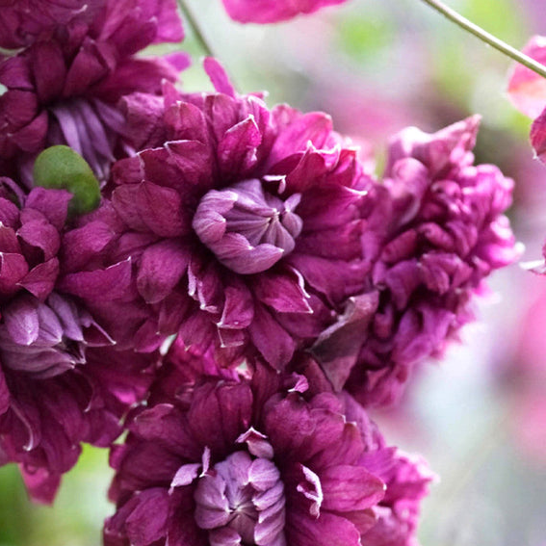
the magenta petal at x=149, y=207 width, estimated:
0.3 inches
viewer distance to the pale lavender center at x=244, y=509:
10.7 inches
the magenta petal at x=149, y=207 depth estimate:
10.6 inches
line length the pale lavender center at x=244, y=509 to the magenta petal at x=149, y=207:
2.0 inches
